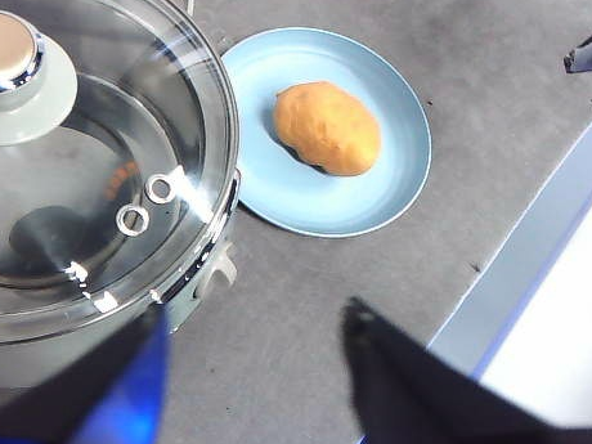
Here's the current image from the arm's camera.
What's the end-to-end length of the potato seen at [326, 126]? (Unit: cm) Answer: Best guess, 9.4 centimetres.
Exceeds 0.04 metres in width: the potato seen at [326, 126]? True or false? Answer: true
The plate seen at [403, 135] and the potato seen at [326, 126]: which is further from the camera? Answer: That's the plate.
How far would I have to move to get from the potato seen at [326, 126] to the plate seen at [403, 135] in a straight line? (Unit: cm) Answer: Around 10.4 centimetres.
